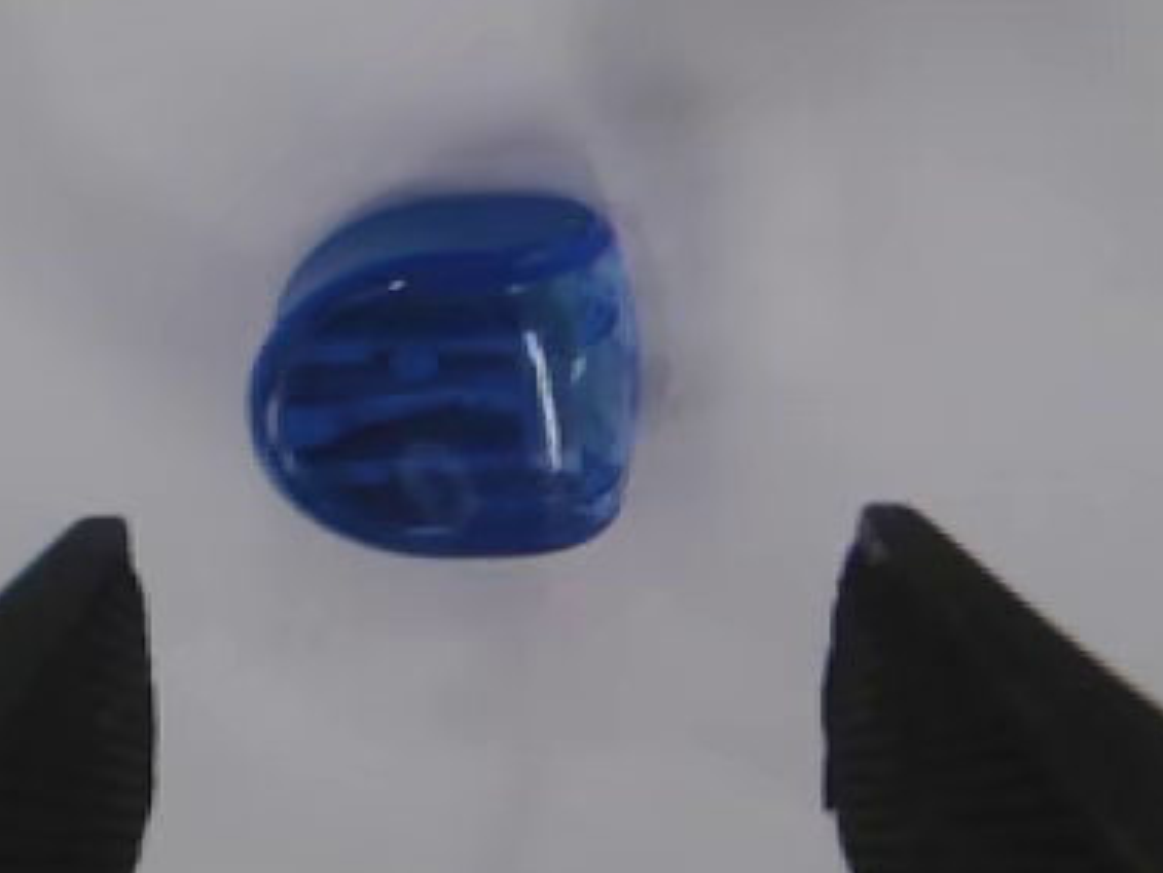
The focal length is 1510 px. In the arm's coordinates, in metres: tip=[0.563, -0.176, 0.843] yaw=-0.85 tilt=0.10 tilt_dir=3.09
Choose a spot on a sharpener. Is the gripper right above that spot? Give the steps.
Sharpener: pixel (442, 371)
Going straight down, the gripper lands at: (499, 324)
Error right in the image ≈ -0.006 m
Error up in the image ≈ -0.007 m
Image right, in the arm's axes = (cos(yaw), sin(yaw)) = (cos(-0.85), sin(-0.85)) = (0.660, -0.751)
Image up, in the arm's axes = (-sin(yaw), cos(yaw)) = (0.751, 0.660)
Move = error right * image right + error up * image up = -0.006 * (0.660, -0.751) + (-0.007) * (0.751, 0.660) = (-0.009, 0.000) m
Target = tip + move = (0.563, -0.176) + (-0.009, 0.000) = (0.554, -0.176) m
Distance to move = sqrt((-0.009)^2 + 0.000^2) = 0.009 m
Lined up (within 0.02 m)? 0.009 < 0.02, so yes
